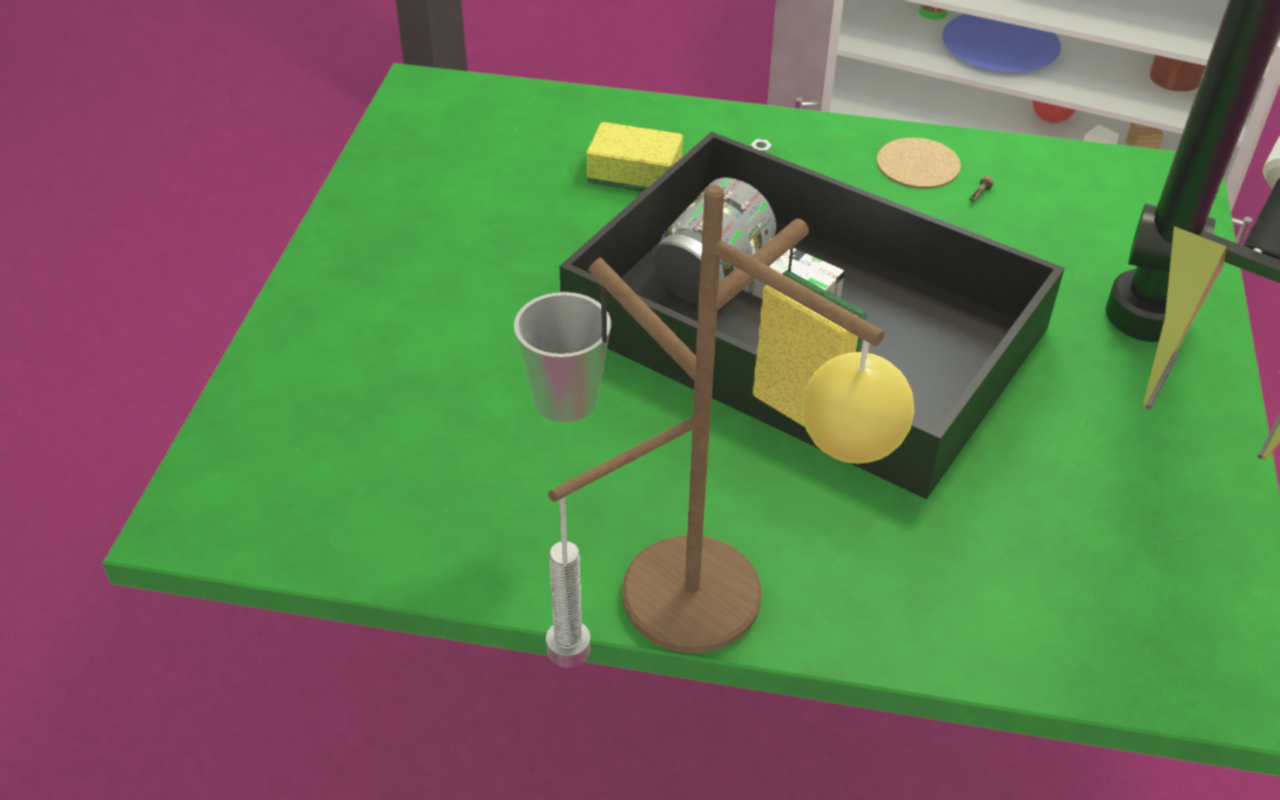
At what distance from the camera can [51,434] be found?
2.240m

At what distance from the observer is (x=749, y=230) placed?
1333 mm

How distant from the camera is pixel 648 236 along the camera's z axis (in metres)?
1.401

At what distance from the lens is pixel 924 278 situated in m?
1.385

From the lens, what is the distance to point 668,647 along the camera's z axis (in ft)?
3.533

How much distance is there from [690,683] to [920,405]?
2.557 ft

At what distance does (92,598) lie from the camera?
201.4cm

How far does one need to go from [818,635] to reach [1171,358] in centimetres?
40.3

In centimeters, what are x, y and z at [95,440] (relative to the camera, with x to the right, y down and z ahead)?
(-85.7, 6.4, 223.2)

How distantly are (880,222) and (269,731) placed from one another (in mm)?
1062

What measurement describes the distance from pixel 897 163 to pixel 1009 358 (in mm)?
357

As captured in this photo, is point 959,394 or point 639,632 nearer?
point 639,632

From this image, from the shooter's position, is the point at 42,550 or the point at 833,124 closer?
the point at 833,124

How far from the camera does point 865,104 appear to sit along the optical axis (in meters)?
2.664

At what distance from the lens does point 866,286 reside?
1381 millimetres

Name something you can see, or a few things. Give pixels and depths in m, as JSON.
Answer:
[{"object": "bolt", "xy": [984, 185], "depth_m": 1.488}, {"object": "ball", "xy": [858, 408], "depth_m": 0.821}]

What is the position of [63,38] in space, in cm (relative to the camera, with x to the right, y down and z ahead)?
(-125.0, -78.4, 307.6)
